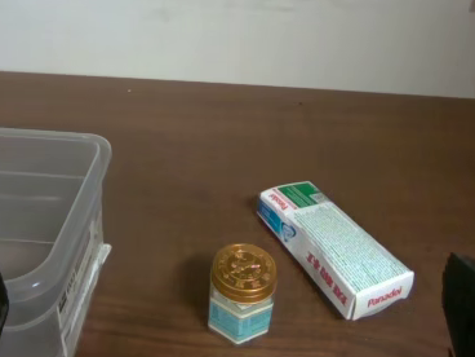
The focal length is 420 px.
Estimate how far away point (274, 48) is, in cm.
59.6
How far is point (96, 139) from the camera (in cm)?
27.6
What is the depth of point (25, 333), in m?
0.190
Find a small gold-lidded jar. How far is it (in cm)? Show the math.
Pixel: (243, 270)
Edge pixels: (211, 292), (273, 294)
Size in pixels = sqrt((273 - 211)**2 + (294 - 292)**2) = 62 px
True size ~ 3.7 cm
Distance from the camera = focal length * true size / size in pixels = 420 * 3.7 / 62 = 25.1 cm
